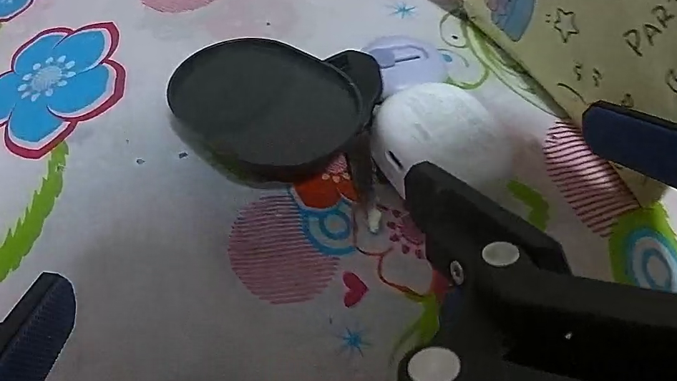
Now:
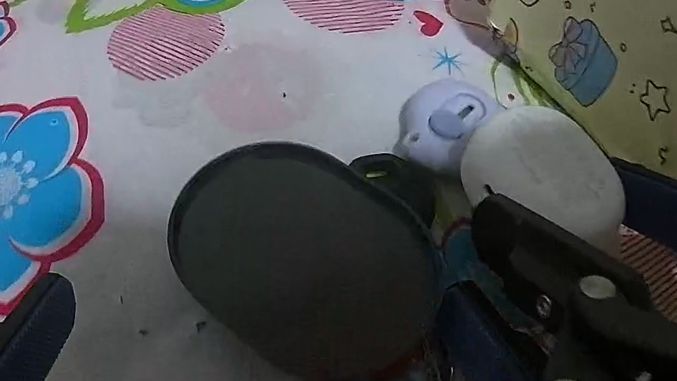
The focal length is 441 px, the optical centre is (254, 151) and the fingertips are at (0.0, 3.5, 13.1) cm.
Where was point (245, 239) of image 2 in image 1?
[219, 90]
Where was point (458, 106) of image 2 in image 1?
[403, 53]
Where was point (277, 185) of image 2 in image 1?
[247, 58]
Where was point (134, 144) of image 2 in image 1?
[150, 50]
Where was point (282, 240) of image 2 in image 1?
[245, 90]
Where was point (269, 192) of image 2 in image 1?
[241, 65]
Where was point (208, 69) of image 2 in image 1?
[213, 7]
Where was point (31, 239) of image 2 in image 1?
[65, 108]
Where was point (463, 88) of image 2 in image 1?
[410, 41]
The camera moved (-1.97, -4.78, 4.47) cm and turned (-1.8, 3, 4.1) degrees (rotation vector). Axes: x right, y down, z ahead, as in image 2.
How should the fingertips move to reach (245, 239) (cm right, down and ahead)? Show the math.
Same point in image 1: (219, 90)
Lens distortion: small
Without the rotation = (219, 90) rotated by (1.8, -3, -4.1) degrees = (191, 79)
Disparity in y = 79 - 239 = -160 px
Pixels from centre = 79 - 151 = -72 px
Depth = (focal length · move down - pixels from centre · move ahead) / disparity = (441 · (-4.78) - (-72) · 4.47) / (-160) = (-2107.98 - (-321.84)) / (-160) = -1786.14 / (-160) = 11.2 cm
Right of the camera = (x - centre x) · depth / focal length = (245 - 254) · 11.2 / 441 = -0.2 cm
Down from the camera = (y - centre y) · depth / focal length = (239 - 151) · 11.2 / 441 = 2.2 cm
From the fingertips = (right, down, depth) - fingertips = (-0.2, 2.2, 11.2) - (0.0, 3.5, 13.1) = (-0.2, -1.3, -1.9) cm
Is that point where the fingertips would close? maybe
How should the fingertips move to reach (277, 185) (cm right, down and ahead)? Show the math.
Same point in image 1: (247, 58)
Lens distortion: small
Without the rotation = (247, 58) rotated by (1.8, -3, -4.1) degrees = (217, 45)
Disparity in y = 45 - 185 = -140 px
Pixels from centre = 45 - 151 = -106 px
Depth = (focal length · move down - pixels from centre · move ahead) / disparity = (441 · (-4.78) - (-106) · 4.47) / (-140) = (-2107.98 - (-473.82)) / (-140) = -1634.16 / (-140) = 11.7 cm
Right of the camera = (x - centre x) · depth / focal length = (277 - 254) · 11.7 / 441 = 0.6 cm
Down from the camera = (y - centre y) · depth / focal length = (185 - 151) · 11.7 / 441 = 0.9 cm
From the fingertips = (right, down, depth) - fingertips = (0.6, 0.9, 11.7) - (0.0, 3.5, 13.1) = (0.6, -2.6, -1.4) cm
Is that point where the fingertips would close? no
